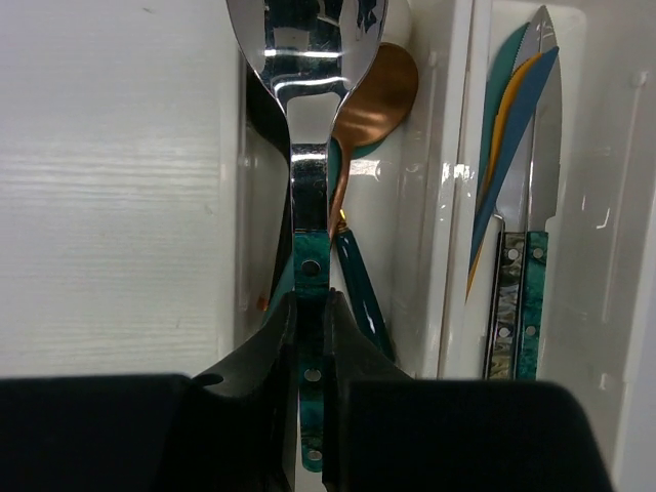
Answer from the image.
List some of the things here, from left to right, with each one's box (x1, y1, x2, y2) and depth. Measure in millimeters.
1. white plastic bin: [0, 0, 656, 492]; 218 mm
2. black spoon: [246, 68, 292, 299]; 181 mm
3. copper spoon: [330, 43, 419, 238]; 192 mm
4. teal handled utensil: [335, 212, 396, 362]; 227 mm
5. teal handled utensil: [470, 48, 559, 363]; 219 mm
6. teal handled utensil: [478, 23, 529, 194]; 222 mm
7. knife: [484, 6, 560, 379]; 234 mm
8. teal handled utensil: [516, 7, 563, 380]; 232 mm

